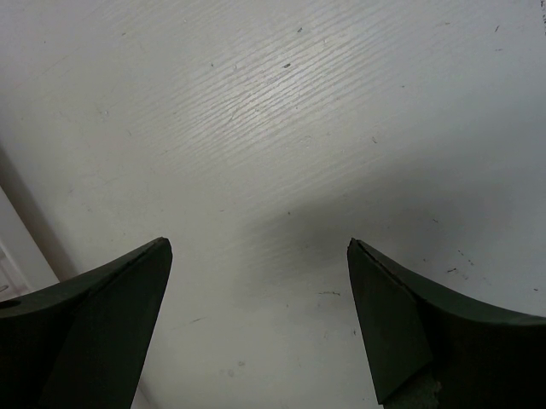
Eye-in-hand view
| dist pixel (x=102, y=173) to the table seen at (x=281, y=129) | 14.7 cm |
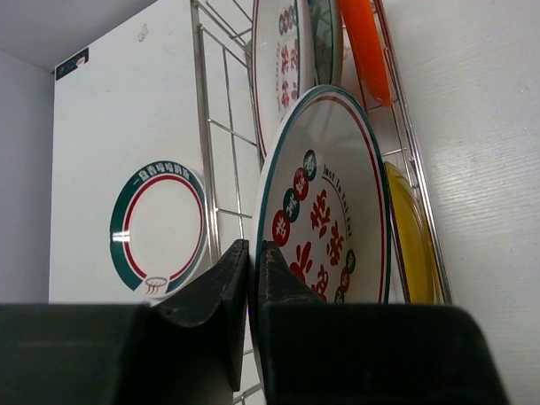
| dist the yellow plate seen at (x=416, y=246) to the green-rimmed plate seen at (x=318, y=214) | 6.3 cm |
